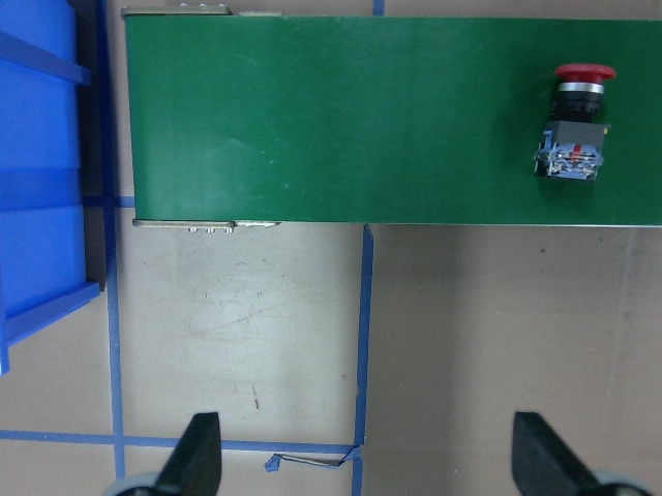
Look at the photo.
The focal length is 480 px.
Could you estimate how far the spot at column 294, row 84 is from the camera? Round it. Use a full sentence.

From the viewpoint of this photo, the spot at column 294, row 84 is 36 centimetres away.

what is distance of the spot at column 637, row 104 to the camera
Round it. Use a full sentence.

The spot at column 637, row 104 is at a depth of 36 centimetres.

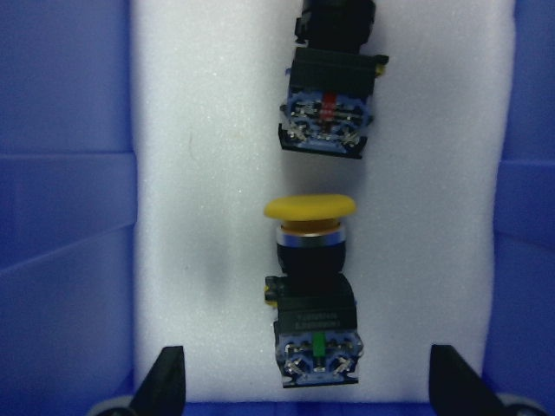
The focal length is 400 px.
Could you estimate how far the spot at column 485, row 334 is from the camera? Round it. Use a full sentence.

From the viewpoint of this photo, the spot at column 485, row 334 is 20 centimetres away.

what is distance of the spot at column 193, row 386 to the camera
Round it. Use a full sentence.

The spot at column 193, row 386 is at a depth of 20 centimetres.

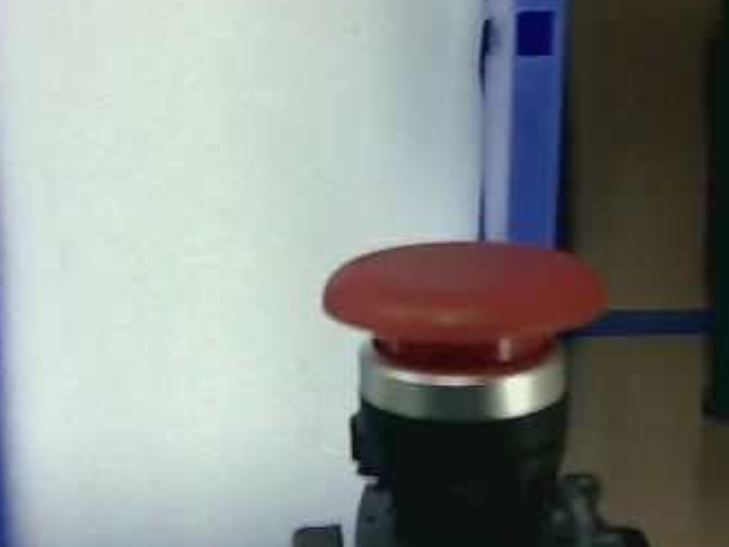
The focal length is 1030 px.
Could you estimate how far the spot at column 375, row 202 is from the camera? Round it. Use a full sentence.

From the viewpoint of this photo, the spot at column 375, row 202 is 35 centimetres away.

what is distance of the spot at column 590, row 397 to the camera
Round it. Use a full sentence.

The spot at column 590, row 397 is at a depth of 39 centimetres.

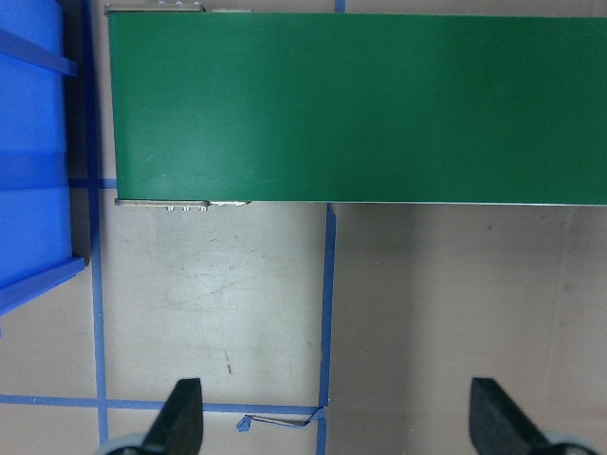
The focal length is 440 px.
Could you estimate how far the spot at column 353, row 410 is from the camera? Round it. Use a full sentence.

From the viewpoint of this photo, the spot at column 353, row 410 is 48 centimetres away.

what is distance of the spot at column 214, row 138 to the camera
Round it. Use a full sentence.

The spot at column 214, row 138 is at a depth of 37 centimetres.

